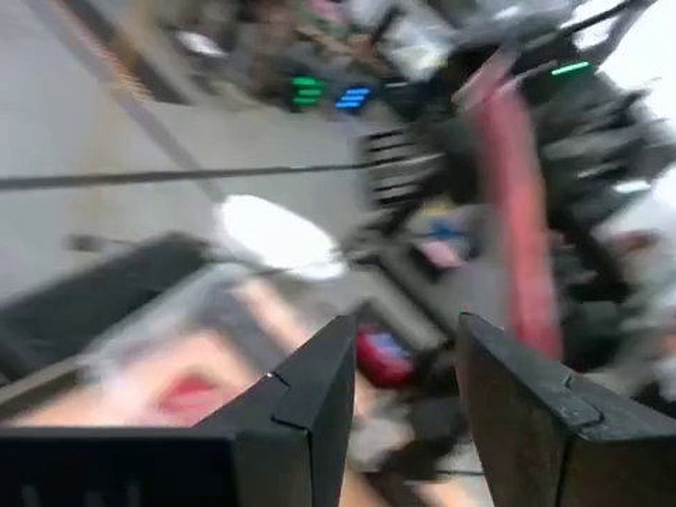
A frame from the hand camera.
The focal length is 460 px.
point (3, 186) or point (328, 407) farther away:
Point (3, 186)
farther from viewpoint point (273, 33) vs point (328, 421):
Point (273, 33)
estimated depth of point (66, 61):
2.8 m
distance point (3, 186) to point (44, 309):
1.2 m
